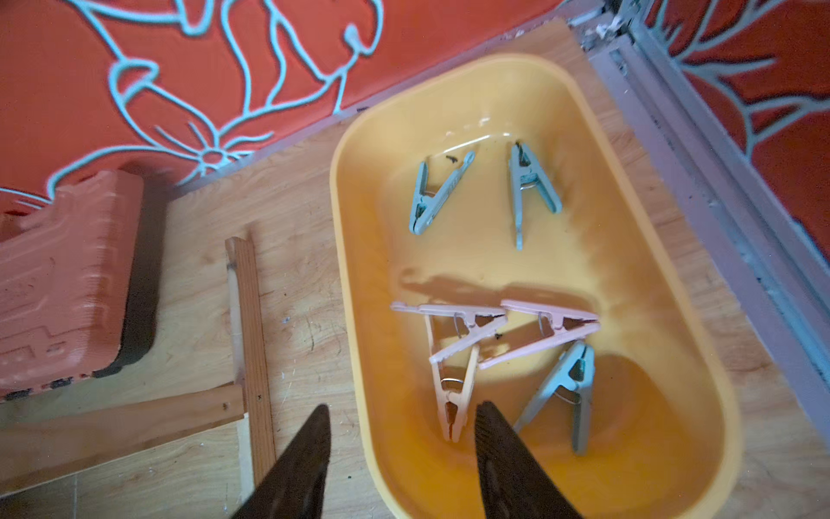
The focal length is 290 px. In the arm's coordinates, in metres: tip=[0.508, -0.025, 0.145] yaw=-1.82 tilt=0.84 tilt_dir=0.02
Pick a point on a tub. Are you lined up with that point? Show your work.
Tub: pixel (629, 269)
Where the gripper would land, going straight down: (456, 390)
Error right in the picture ≈ 0.102 m
Error up in the picture ≈ 0.062 m
Picture right, in the arm's axes = (cos(yaw), sin(yaw)) = (cos(-1.82), sin(-1.82)) = (-0.247, -0.969)
Picture up, in the arm's axes = (-sin(yaw), cos(yaw)) = (0.969, -0.247)
Move = error right × picture right + error up × picture up = 0.102 × (-0.247, -0.969) + 0.062 × (0.969, -0.247) = (0.035, -0.114) m
Goal = tip + move = (0.508, -0.025) + (0.035, -0.114) = (0.543, -0.139) m
Length of the move = √(0.035² + (-0.114)²) = 0.119 m
Lined up (within 0.02 m)? 0.119 ≥ 0.02, so no
